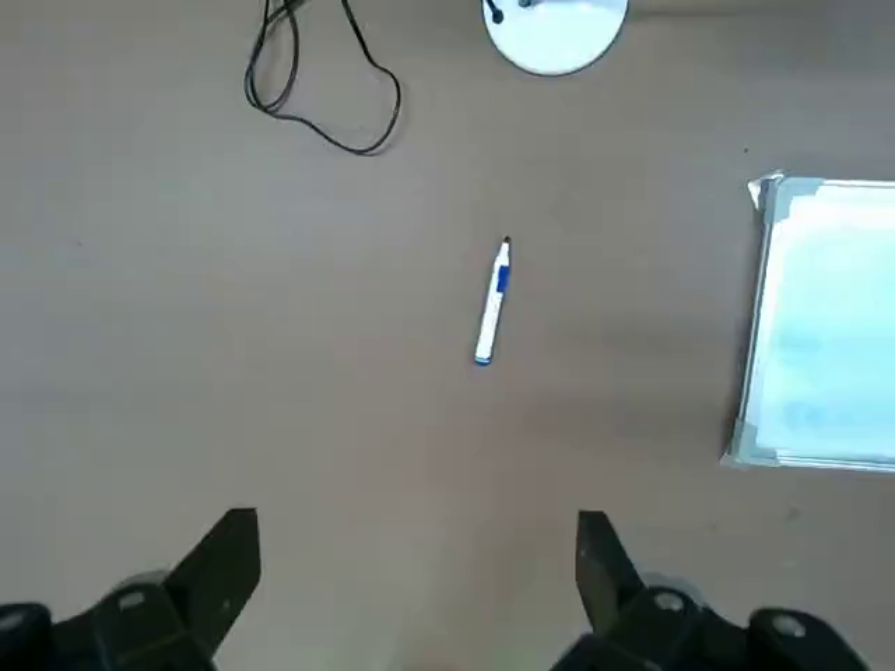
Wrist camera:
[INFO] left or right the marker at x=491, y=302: right
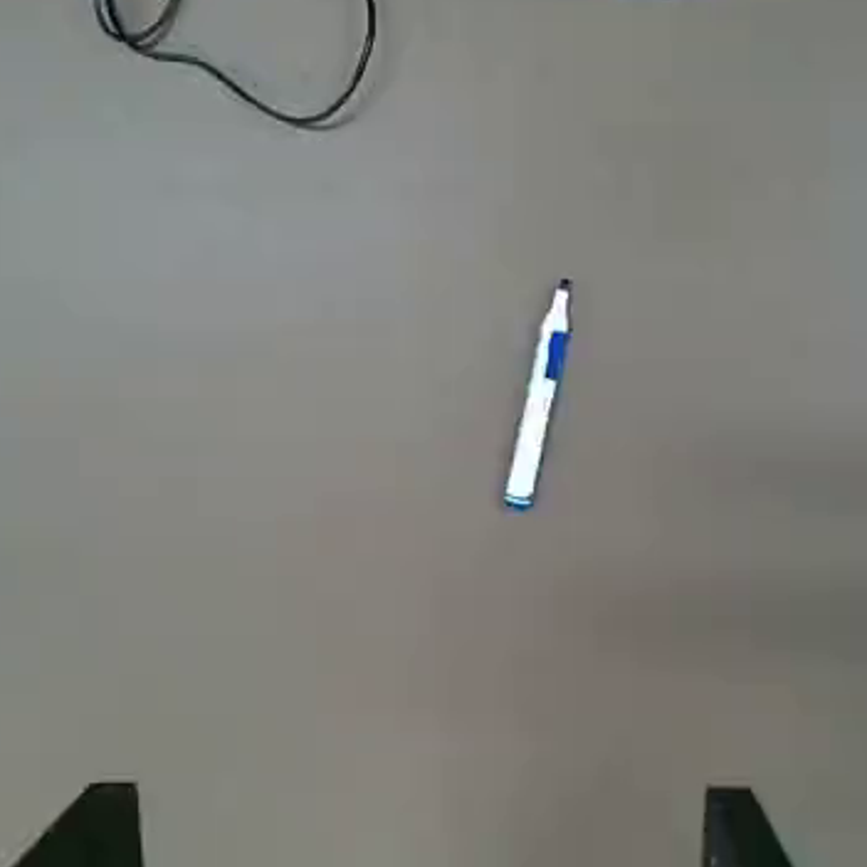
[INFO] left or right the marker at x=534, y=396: right
